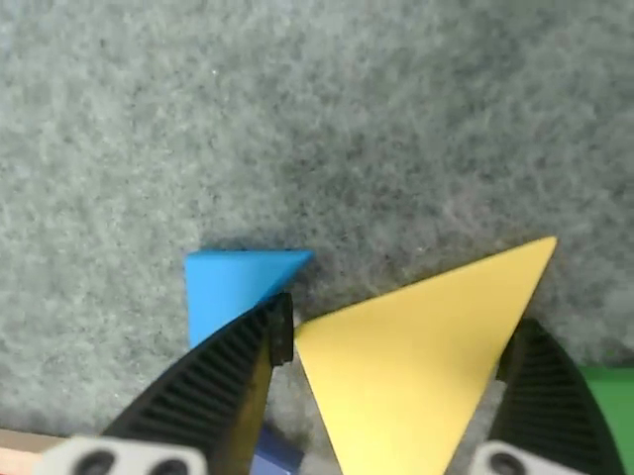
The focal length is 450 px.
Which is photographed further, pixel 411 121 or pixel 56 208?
pixel 56 208

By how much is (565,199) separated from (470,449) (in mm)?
69

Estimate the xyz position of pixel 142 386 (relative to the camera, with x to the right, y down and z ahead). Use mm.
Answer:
(-57, 46, 138)

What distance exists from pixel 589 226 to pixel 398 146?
0.049 metres

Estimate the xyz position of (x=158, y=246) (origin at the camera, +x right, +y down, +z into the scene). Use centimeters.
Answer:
(-4.9, 0.3, 13.0)

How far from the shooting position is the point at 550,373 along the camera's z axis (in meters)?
0.093

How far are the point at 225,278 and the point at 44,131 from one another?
0.234 feet

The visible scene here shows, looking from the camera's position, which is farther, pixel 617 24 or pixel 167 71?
pixel 167 71

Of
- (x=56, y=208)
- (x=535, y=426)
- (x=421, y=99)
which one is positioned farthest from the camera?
(x=56, y=208)

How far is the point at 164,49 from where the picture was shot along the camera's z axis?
0.120m

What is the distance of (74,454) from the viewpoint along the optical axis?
0.071 meters

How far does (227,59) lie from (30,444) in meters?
0.134

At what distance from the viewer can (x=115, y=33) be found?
12.2 centimetres

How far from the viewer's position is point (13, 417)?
0.494 ft

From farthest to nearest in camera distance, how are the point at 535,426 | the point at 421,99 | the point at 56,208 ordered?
1. the point at 56,208
2. the point at 421,99
3. the point at 535,426

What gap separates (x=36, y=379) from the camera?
146 millimetres

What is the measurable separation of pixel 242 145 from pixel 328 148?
2.4cm

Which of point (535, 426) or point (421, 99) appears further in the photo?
point (421, 99)

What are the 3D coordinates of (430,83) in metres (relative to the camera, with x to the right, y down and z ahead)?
(0.025, -0.038, 0.109)

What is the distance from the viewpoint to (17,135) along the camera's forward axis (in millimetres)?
133

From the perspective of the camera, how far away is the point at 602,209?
10.6 cm

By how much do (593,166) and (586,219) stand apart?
0.041 feet

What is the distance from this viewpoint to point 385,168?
0.114m
